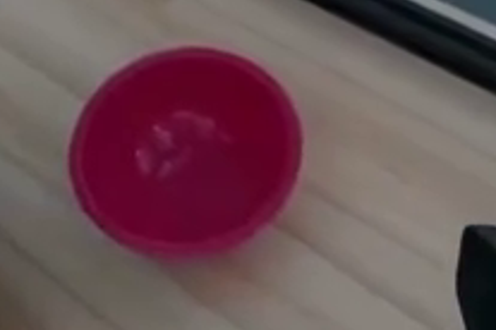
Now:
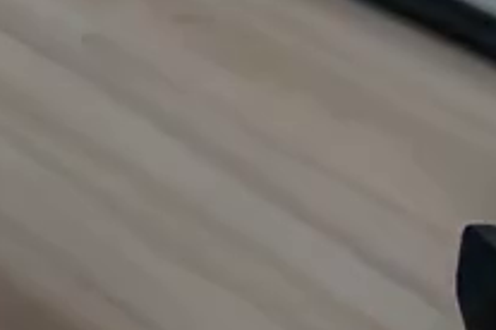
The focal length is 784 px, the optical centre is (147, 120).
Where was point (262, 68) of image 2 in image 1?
[318, 123]
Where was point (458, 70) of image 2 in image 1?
out of view
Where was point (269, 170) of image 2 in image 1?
[327, 230]
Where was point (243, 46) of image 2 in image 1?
[298, 100]
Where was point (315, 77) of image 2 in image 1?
[373, 134]
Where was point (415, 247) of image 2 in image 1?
hidden
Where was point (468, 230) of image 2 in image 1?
on the gripper
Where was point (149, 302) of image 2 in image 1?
out of view
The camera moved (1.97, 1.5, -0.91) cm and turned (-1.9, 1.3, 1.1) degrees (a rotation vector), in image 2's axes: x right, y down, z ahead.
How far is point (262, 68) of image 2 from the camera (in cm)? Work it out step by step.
Match in image 1: (318, 123)
Lens distortion: small
With the camera's turn undone = (318, 123) rotated by (1.9, -1.3, -1.1) degrees = (299, 94)
Parallax in x = 299 − 262 = 37 px
Pixels from centre = 299 − 147 = 152 px
Depth = (focal length × move right − pixels from centre × move ahead) ÷ parallax = (784 × 1.97 − 152 × (-0.91)) ÷ 37 = (1544.48 − (-138.32)) ÷ 37 = 1682.8 ÷ 37 = 45.5 cm
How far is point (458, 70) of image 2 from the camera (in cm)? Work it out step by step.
Match in image 1: out of view, so can't triangulate
Depth ≈ 42.4 cm
